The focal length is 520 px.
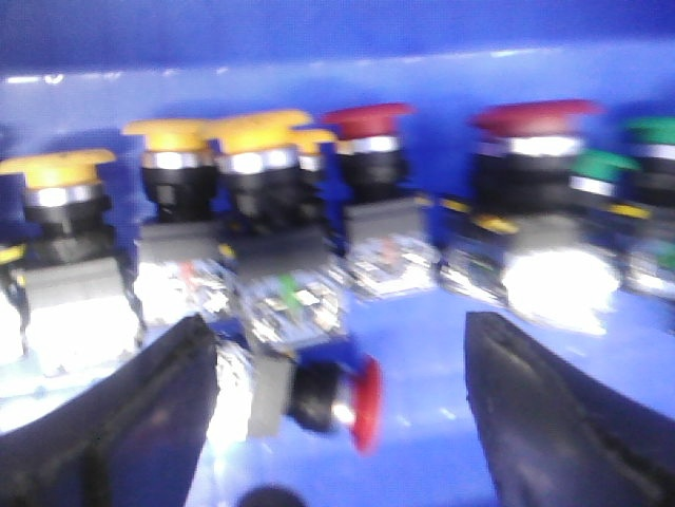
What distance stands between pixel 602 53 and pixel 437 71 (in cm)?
8.3

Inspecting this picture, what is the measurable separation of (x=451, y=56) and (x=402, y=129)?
0.131 ft

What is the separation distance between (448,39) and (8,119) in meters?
0.190

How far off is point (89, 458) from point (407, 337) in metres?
0.188

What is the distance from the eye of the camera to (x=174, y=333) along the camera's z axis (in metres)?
0.106

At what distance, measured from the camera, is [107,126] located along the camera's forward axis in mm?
216

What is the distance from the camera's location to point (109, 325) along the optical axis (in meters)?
0.187

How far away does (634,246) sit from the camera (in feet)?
0.756

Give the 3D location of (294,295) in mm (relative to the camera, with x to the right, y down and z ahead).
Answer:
(-15, 22, 173)

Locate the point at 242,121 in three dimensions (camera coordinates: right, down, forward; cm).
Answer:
(-3.2, -3.6, 17.3)

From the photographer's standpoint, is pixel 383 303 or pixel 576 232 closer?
pixel 576 232

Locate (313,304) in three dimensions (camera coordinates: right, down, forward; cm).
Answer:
(-0.8, 2.5, 17.4)

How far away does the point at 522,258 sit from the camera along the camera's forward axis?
0.192 m

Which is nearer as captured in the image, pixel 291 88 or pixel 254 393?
pixel 254 393

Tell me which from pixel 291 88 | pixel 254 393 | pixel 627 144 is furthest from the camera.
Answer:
pixel 627 144

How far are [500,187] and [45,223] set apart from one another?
0.167 metres

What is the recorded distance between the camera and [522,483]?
92mm

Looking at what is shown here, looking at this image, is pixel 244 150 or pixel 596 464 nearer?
pixel 596 464

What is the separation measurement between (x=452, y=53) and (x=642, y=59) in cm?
9.6

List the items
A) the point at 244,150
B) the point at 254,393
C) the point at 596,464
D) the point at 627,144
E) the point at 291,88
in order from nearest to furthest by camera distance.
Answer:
the point at 596,464
the point at 244,150
the point at 254,393
the point at 291,88
the point at 627,144

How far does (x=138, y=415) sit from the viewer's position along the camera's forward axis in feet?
0.263

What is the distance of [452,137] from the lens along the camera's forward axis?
0.239 m

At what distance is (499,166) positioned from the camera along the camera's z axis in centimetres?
20.4
